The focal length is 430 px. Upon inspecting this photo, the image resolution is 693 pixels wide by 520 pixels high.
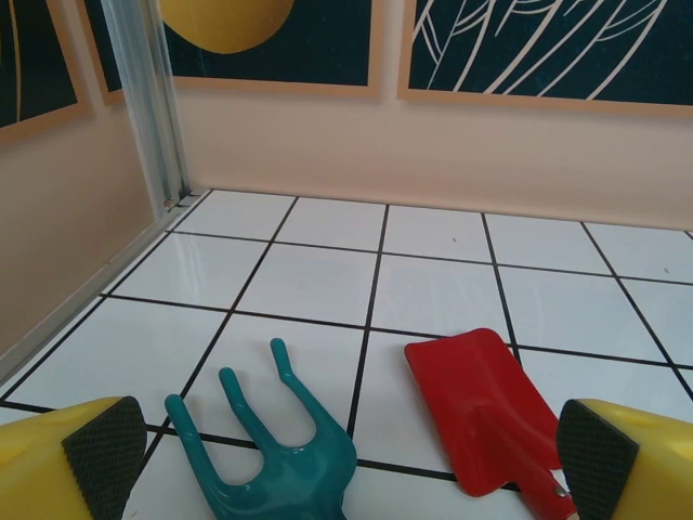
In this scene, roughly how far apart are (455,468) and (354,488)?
0.050 m

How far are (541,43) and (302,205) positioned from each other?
0.908 feet

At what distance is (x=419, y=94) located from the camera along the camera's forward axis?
437 mm

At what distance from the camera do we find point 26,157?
0.330 m

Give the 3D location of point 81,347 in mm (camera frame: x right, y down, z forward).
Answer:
(-171, 55, 277)

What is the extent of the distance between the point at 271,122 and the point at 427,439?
375mm

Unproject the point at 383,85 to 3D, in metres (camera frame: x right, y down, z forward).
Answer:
(0.040, -0.182, 0.437)

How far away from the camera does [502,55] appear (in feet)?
1.332

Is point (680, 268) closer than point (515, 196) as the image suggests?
Yes

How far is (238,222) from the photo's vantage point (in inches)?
16.64

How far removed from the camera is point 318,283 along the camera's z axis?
34.2cm

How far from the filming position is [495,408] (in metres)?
0.230

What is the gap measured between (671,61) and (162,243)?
0.492 metres

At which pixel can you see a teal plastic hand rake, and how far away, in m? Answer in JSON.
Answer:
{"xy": [271, 455], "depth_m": 0.210}

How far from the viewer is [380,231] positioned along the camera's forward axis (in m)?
0.414

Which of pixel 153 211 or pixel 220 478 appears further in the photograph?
pixel 153 211

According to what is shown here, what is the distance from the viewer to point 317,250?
1.257ft

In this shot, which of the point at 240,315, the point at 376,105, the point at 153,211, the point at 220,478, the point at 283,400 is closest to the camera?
the point at 220,478
